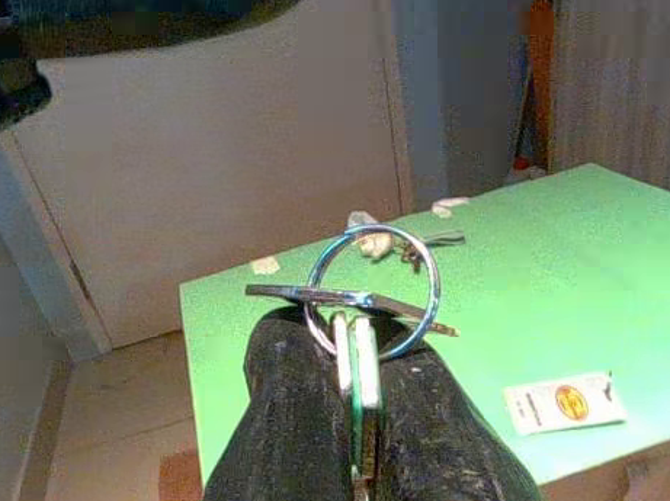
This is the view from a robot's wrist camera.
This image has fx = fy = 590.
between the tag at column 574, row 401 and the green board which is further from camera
green board
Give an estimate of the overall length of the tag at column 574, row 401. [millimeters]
83
